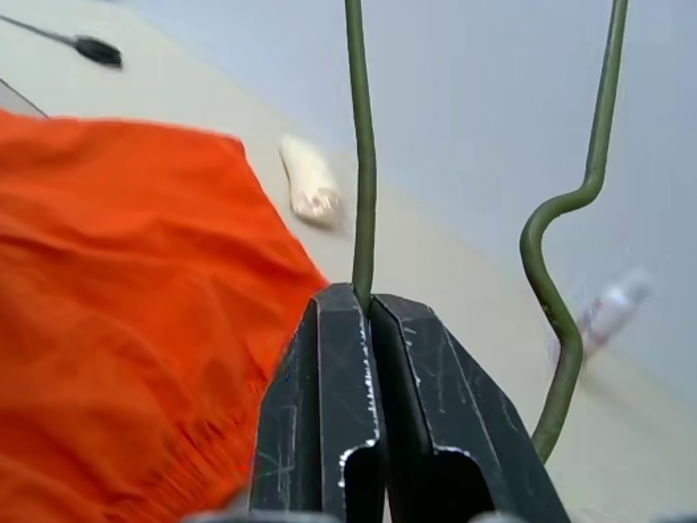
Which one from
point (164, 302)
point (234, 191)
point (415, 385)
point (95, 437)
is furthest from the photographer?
point (234, 191)

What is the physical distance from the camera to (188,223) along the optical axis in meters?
0.354

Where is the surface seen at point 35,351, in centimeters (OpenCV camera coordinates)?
(-13.6, 3.9, 22.1)

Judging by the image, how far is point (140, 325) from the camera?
0.265m

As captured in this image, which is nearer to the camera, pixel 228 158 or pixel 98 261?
pixel 98 261

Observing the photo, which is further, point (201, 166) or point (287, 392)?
point (201, 166)

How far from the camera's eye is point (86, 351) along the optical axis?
0.757 ft

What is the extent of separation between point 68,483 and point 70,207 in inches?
7.62

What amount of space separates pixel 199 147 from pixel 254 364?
0.758 feet

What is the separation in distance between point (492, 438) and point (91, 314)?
0.778 feet

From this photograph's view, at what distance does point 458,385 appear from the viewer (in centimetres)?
6.7

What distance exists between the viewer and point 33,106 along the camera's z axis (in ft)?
1.495

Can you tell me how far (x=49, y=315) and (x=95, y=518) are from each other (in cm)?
10.4

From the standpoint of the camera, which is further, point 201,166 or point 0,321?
point 201,166

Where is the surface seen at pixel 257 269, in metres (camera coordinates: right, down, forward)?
(-0.061, 0.005, 0.352)

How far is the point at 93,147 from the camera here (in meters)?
0.386

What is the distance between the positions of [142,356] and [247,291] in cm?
9.5

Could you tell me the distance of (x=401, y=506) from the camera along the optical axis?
0.209ft

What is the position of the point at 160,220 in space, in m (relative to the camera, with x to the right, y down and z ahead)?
(-0.126, -0.028, 0.348)

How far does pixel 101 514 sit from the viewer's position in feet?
0.590

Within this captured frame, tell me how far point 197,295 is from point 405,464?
0.252m

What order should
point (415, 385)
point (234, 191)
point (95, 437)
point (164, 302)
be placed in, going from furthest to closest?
1. point (234, 191)
2. point (164, 302)
3. point (95, 437)
4. point (415, 385)

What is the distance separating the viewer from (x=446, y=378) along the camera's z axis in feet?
0.221
